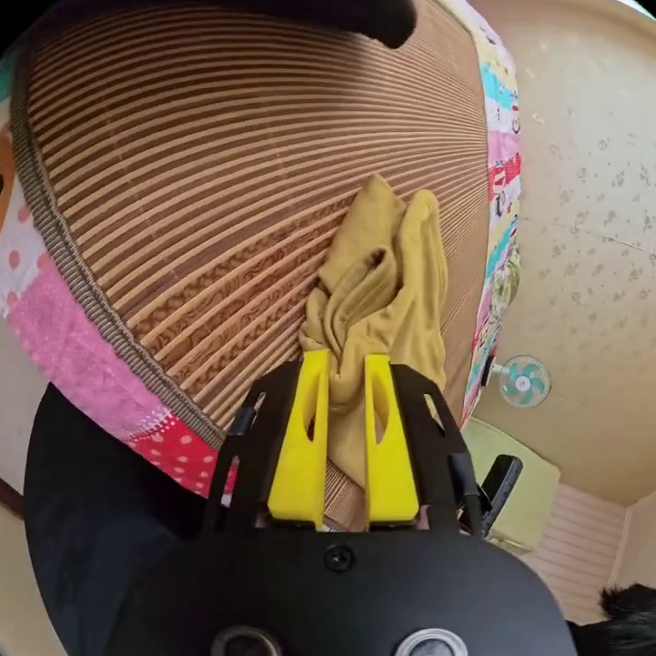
> Which is nearer in depth, the spot at pixel column 285, row 192 or the spot at pixel column 176, row 247? Tell me briefly.
The spot at pixel column 176, row 247 is closest.
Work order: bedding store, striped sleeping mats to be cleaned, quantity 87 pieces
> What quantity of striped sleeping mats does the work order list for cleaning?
The work order lists 87 pieces.
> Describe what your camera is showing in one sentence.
A black gripper with yellow fingers is at a folded mustard-coloured cloth item lying on a brown striped mat, with colourful patchwork fabric around the mat's edges.
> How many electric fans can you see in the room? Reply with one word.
One
> In the actual world, the spot at pixel column 219, row 343 is how far from the striped bamboo mat located at column 210, row 168? No need to be exact. Tell me briefly.
Around 129 millimetres.
> Which of the spot at pixel column 474, row 361 and the striped bamboo mat located at column 210, row 168 is the camera farther from? Tell me briefly.
Probably the spot at pixel column 474, row 361.
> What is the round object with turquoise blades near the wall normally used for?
Blowing air to cool people
